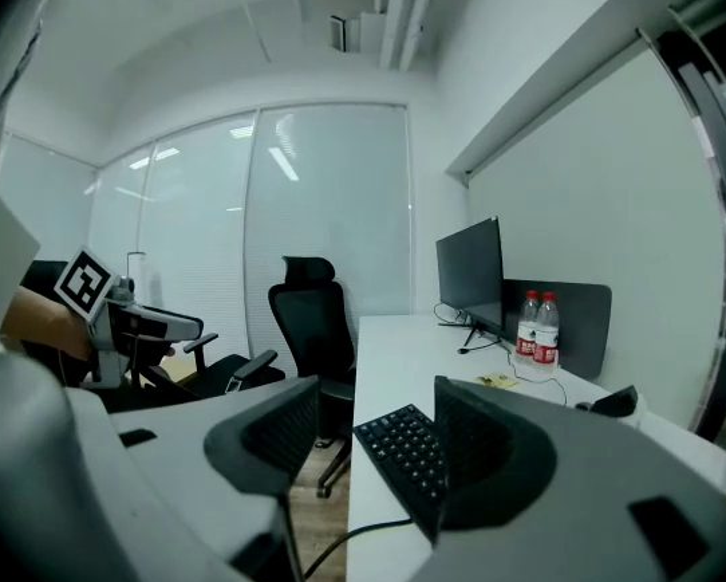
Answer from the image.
The point at [464, 350] closer than the point at [259, 161]? (yes/no) -> Yes
Distance between the point at [461, 385] and the point at [464, 350] please
I need it in centimetres. -> 64.6
State how much farther from the camera the point at [336, 264] is than the point at [461, 385]. I need it in centimetres. -> 118.9
